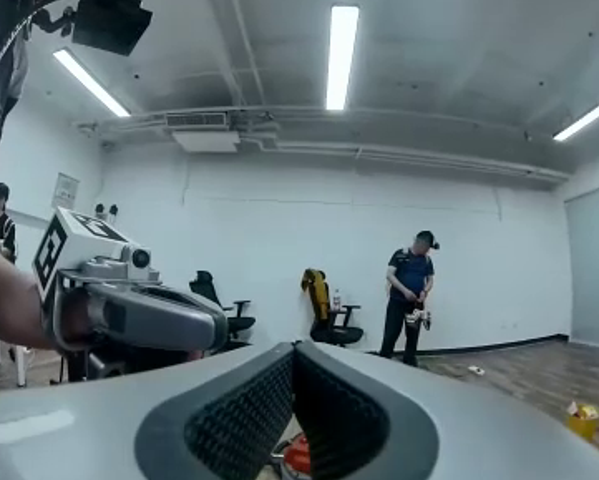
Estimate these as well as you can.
Input: From the camera's point of view, is the point at (370, 218) or the point at (354, 2) farther away?
Output: The point at (370, 218).
Input: How far does the camera sit from the point at (246, 221) in cm?
Output: 370 cm.
Input: does the point at (486, 183) sit further than 200 cm away from the lens
(yes/no)
Output: Yes.
Input: I need the actual distance from the point at (370, 218) to the point at (486, 183), not the on-screen one. Measure in cm.
Output: 218 cm.
Input: How far away does the point at (296, 161) sit from the point where this was shot in cm?
Output: 378 cm.
Input: what is distance of the point at (161, 158) to the camera
Measure in cm.
Output: 393 cm.
Input: Judge whether the point at (455, 185) lies more than 200 cm away from the camera. (yes/no)
Output: Yes.
